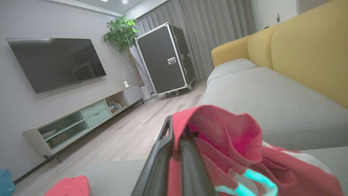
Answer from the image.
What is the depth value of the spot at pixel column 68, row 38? Somewhere near 2.10 m.
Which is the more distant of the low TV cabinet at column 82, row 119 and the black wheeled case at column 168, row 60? The black wheeled case is more distant.
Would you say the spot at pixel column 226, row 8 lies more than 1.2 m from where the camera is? Yes.
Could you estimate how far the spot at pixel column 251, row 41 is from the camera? It's roughly 1.83 m from the lens.
